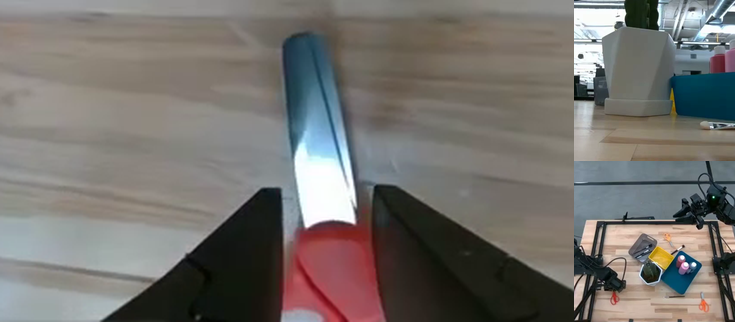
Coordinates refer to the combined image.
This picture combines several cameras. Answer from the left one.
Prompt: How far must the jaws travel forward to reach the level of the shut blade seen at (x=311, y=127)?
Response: Around 0.2 inches to go.

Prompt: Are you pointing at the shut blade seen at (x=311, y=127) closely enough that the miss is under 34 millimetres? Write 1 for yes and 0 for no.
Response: 1

